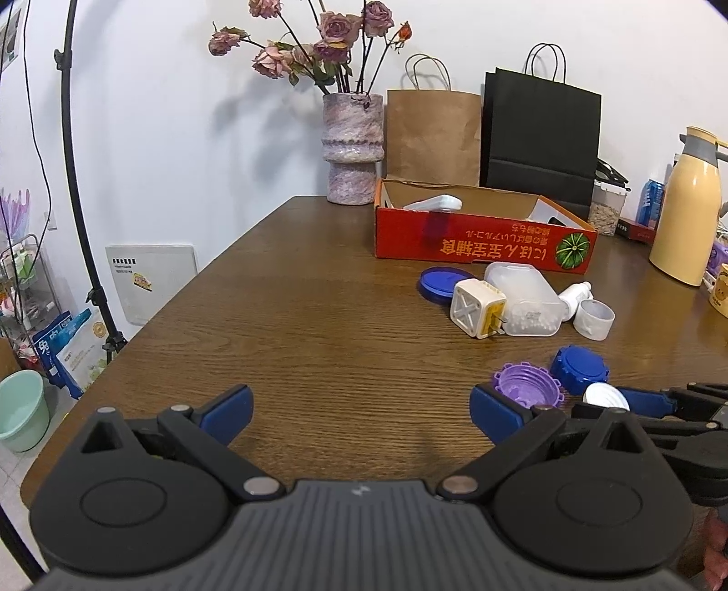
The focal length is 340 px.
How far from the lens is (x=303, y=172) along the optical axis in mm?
803

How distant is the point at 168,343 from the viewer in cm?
28.7

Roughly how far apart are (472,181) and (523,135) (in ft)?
0.512

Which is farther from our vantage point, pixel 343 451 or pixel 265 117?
pixel 265 117

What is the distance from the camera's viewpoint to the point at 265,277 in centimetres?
40.8

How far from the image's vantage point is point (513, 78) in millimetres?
533

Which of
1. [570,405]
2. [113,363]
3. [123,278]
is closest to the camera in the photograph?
[570,405]

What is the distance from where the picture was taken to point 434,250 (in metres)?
0.447

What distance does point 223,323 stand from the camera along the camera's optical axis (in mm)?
320

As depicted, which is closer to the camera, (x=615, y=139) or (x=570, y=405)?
(x=570, y=405)

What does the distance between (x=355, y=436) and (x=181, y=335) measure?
201 mm

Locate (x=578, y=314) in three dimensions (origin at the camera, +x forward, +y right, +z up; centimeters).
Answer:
(31.0, 23.1, -1.2)

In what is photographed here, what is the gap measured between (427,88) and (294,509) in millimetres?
825

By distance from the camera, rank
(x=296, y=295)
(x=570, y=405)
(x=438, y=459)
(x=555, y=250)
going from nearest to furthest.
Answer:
(x=438, y=459), (x=570, y=405), (x=296, y=295), (x=555, y=250)

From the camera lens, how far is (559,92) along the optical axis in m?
0.522

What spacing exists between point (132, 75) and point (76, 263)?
823 mm

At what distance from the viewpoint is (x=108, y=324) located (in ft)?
2.239

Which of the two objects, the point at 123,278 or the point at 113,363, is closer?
the point at 113,363

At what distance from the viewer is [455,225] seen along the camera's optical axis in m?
0.424

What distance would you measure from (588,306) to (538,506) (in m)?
0.351

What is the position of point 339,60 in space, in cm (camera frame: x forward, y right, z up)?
(50.9, -4.2, 44.8)

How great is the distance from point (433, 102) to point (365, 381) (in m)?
0.638

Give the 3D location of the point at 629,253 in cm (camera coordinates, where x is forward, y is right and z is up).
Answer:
(56.3, 58.0, 10.8)
